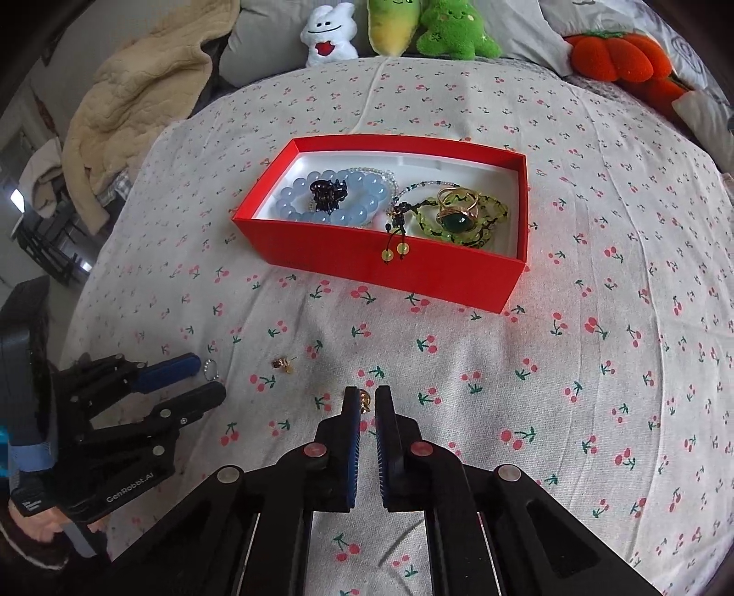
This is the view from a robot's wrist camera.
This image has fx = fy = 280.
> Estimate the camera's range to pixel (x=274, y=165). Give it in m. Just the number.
0.182
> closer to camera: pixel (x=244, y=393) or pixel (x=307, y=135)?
pixel (x=244, y=393)
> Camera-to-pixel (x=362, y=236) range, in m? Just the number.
0.139
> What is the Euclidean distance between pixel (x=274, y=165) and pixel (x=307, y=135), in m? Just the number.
0.150
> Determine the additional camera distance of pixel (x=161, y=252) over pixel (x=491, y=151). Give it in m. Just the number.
0.101
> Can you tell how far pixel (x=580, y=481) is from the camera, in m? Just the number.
0.103
